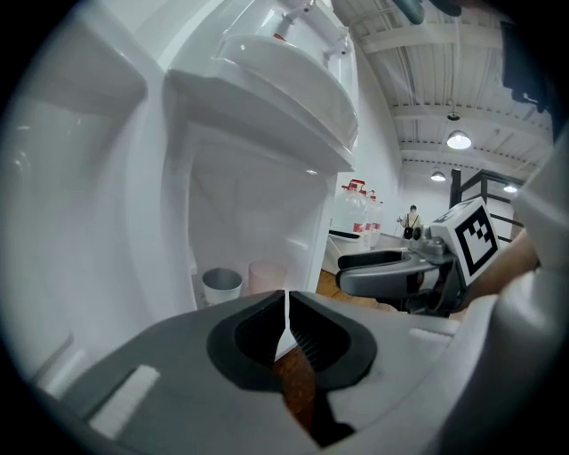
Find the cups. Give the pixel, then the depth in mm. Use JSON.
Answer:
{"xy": [220, 285], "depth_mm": 236}

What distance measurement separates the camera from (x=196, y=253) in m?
0.258

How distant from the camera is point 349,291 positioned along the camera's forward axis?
117 mm

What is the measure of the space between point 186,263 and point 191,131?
0.130m

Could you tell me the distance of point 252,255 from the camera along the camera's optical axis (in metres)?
0.365

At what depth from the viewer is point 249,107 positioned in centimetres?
9.1

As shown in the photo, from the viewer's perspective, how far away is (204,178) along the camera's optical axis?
238mm

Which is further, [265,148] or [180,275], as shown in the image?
[265,148]

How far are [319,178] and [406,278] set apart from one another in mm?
213

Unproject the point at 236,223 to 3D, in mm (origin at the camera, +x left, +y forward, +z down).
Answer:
(121, 313, -9)

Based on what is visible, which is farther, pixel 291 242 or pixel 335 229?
pixel 335 229

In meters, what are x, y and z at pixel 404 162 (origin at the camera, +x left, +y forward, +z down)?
(-4.026, 3.389, -2.225)

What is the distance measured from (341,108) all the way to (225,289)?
0.351 meters

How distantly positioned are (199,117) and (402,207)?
17.337 feet

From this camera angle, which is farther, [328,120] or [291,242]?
[291,242]

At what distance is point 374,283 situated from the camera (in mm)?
106

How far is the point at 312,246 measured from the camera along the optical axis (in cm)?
28.6

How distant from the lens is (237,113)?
0.098 metres
